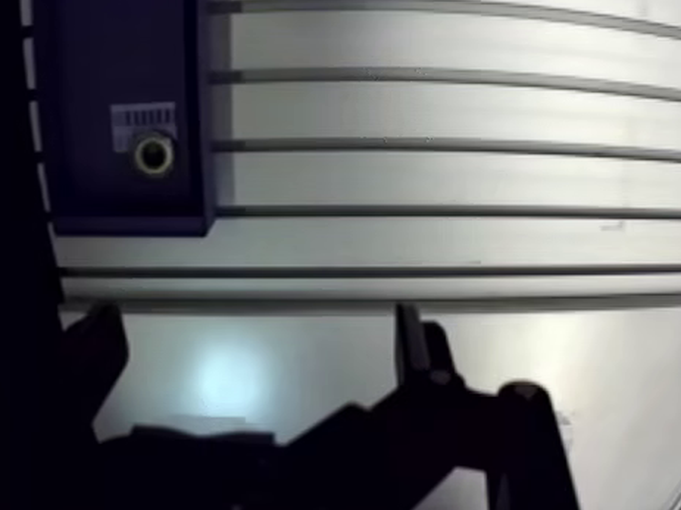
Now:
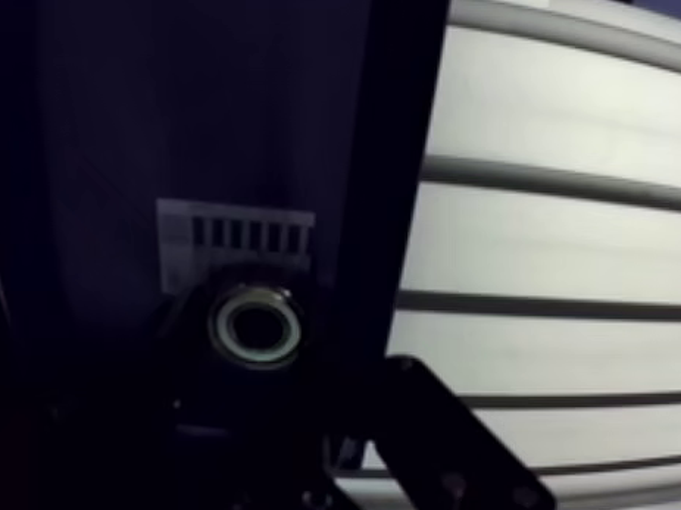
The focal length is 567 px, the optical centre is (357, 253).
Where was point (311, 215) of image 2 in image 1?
[173, 103]
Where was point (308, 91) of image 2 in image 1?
[165, 50]
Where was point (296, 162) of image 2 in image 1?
[164, 80]
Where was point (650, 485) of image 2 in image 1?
[446, 297]
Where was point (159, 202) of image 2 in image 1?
[111, 106]
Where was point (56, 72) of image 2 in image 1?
[69, 56]
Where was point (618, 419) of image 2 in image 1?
[383, 227]
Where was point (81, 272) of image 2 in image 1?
[78, 148]
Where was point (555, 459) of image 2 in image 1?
[349, 260]
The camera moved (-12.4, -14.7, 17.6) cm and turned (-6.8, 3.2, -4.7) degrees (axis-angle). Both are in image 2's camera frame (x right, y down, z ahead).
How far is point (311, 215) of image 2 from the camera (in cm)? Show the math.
In image 1: (173, 103)
Lens distortion: too large to triangulate
Estimated depth: about 17.3 cm
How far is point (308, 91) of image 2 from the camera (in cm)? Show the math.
In image 1: (165, 50)
Lens distortion: too large to triangulate
Estimated depth: about 15.3 cm
